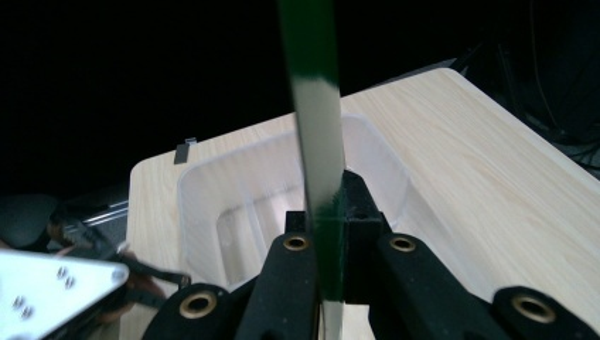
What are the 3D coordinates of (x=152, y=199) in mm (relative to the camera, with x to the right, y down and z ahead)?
(-221, 44, 460)

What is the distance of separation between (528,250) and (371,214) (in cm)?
36.5

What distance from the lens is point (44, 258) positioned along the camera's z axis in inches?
7.16

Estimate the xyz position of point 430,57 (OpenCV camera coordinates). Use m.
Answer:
(0.567, -0.487, 1.325)

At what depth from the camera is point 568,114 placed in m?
1.188

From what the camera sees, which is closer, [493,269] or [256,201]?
[493,269]

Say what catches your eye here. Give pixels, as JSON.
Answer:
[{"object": "clear plastic bin", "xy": [234, 204]}, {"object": "bag", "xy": [316, 142]}]

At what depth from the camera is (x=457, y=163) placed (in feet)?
1.417

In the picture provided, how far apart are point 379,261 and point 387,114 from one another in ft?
1.578

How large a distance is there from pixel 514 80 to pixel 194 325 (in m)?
1.679

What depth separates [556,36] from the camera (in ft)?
3.653

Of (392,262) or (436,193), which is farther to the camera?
(436,193)

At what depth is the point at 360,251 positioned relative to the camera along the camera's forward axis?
2.97 inches

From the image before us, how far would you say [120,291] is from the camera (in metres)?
0.212

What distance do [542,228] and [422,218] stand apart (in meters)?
0.133

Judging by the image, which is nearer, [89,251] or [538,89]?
[89,251]

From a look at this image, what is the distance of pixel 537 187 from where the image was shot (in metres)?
0.391

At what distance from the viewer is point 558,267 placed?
1.069 ft
